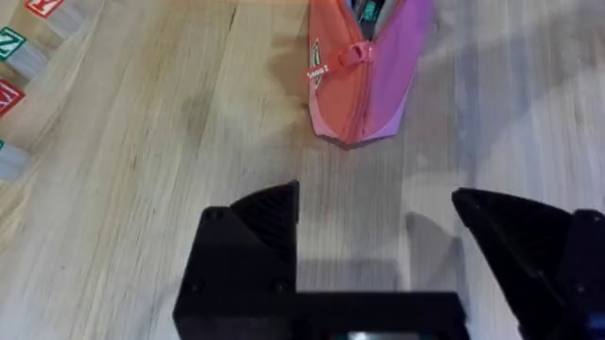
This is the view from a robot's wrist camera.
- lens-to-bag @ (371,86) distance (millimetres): 251
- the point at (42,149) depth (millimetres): 313
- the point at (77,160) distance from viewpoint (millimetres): 309
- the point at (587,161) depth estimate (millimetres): 305
